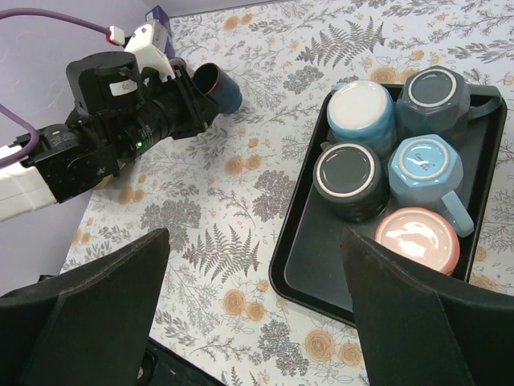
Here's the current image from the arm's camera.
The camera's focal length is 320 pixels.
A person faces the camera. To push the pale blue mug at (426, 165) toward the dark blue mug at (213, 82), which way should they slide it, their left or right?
Right
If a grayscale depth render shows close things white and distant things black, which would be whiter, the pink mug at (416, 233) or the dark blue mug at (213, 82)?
The pink mug
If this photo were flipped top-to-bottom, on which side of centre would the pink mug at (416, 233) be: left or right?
Right
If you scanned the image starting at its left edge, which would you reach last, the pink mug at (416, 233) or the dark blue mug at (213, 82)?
The pink mug
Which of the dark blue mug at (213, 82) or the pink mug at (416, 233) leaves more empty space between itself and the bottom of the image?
The dark blue mug
